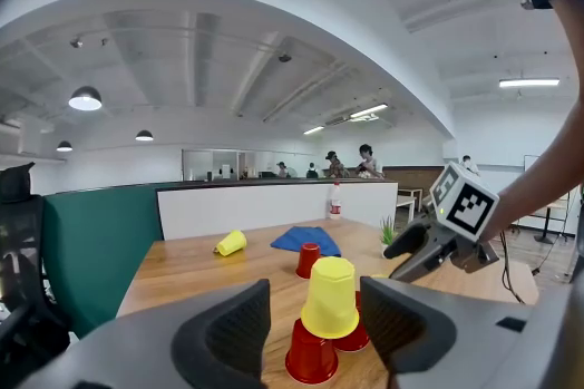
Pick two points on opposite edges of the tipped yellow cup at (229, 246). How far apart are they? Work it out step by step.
Actual span ≈ 9.6 cm
Endpoints: (220, 255), (243, 234)
Apparent span = sqrt((243 - 220)^2 + (255 - 234)^2) = 31 px
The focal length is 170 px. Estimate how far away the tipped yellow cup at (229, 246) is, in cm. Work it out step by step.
Depth = focal length * actual span / apparent span = 170 * 9.6 / 31 = 52.6 cm
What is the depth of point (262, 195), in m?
0.778
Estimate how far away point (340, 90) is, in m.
3.811
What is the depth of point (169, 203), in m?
0.549
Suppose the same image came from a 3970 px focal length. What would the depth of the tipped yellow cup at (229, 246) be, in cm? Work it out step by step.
Depth = focal length * actual span / apparent span = 3970 * 9.6 / 31 = 1229.4 cm
